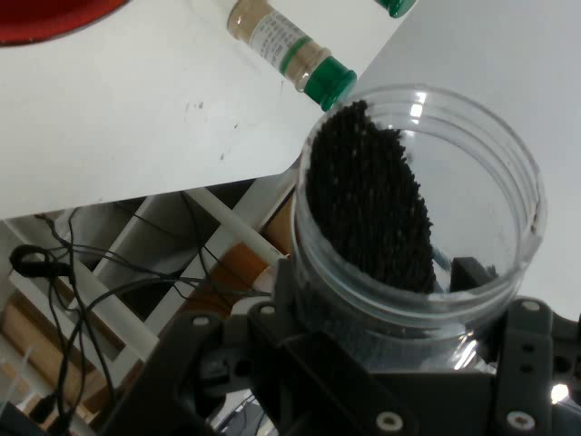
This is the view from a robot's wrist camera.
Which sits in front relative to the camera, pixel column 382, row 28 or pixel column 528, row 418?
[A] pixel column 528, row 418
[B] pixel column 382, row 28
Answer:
A
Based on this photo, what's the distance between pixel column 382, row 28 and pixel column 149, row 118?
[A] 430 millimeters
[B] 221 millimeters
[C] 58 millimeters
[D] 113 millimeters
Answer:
A
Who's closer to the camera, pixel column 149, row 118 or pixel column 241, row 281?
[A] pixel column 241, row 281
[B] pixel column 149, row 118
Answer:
B
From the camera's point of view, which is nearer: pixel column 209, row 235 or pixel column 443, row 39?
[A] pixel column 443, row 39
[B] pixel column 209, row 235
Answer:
A
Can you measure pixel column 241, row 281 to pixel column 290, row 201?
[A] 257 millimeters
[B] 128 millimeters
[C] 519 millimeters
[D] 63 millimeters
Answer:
A
